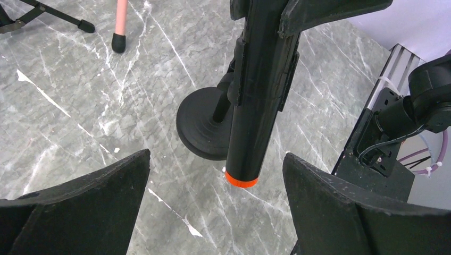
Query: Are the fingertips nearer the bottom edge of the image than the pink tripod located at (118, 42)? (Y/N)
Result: Y.
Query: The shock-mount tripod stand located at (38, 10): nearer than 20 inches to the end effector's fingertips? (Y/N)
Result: Y
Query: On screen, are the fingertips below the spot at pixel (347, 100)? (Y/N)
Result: Y.
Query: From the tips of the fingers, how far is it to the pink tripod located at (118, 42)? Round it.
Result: Looks like 0.29 metres.
